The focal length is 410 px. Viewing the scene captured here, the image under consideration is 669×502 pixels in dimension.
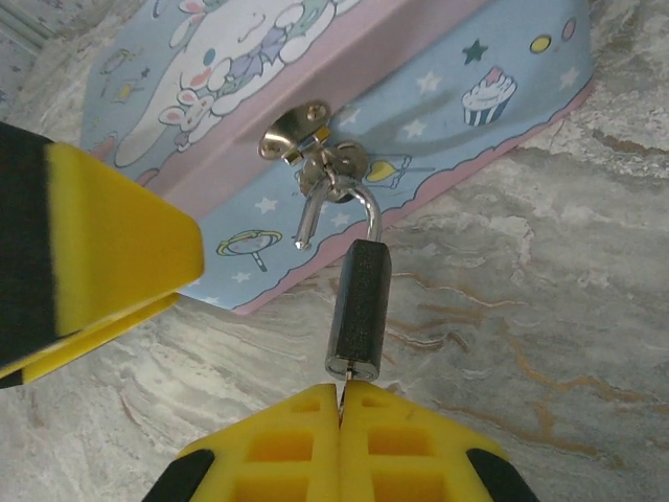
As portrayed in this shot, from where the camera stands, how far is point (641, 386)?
0.100 m

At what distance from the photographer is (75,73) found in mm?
490

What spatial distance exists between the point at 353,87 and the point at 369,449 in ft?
0.274

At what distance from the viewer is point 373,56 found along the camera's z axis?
0.099 m

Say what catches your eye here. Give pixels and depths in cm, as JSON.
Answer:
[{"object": "hasp", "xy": [298, 131], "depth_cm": 10.5}, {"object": "key", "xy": [348, 375], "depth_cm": 9.2}, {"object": "padlock", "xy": [359, 303], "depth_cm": 9.0}]

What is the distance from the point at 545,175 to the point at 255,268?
10.6 centimetres

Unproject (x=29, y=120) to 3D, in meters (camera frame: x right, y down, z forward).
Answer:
(-0.399, -0.170, 0.526)

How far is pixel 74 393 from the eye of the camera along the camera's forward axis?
0.235m

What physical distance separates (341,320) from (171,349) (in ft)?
0.477

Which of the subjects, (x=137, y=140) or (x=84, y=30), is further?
(x=84, y=30)

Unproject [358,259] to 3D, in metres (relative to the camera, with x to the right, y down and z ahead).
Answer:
(0.005, 0.002, 0.095)

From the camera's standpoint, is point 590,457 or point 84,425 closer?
point 590,457

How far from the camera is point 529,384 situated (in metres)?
0.114

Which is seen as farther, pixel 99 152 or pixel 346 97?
pixel 99 152

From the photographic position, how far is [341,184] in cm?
11.3

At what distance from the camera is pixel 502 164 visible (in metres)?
0.143

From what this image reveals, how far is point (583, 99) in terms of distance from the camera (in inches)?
5.27

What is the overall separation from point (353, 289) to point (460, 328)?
5.5 cm
